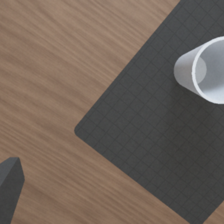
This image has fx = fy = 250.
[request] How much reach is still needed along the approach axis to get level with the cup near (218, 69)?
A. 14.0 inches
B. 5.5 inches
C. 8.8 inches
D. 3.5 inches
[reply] C.
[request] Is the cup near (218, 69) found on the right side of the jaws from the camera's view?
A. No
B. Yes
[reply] B.
